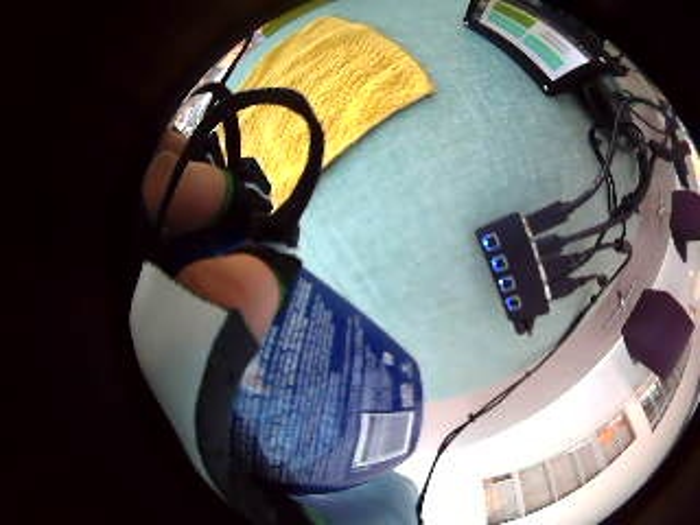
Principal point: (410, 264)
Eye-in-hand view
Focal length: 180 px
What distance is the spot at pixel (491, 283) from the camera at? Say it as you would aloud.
sixteen centimetres

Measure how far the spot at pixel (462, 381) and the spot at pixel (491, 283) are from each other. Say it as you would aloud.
eighteen centimetres

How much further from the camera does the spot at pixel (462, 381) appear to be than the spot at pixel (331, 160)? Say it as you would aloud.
ten centimetres

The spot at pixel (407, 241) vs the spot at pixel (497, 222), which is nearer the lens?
the spot at pixel (497, 222)

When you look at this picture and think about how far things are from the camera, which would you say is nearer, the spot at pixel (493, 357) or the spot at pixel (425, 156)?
the spot at pixel (425, 156)

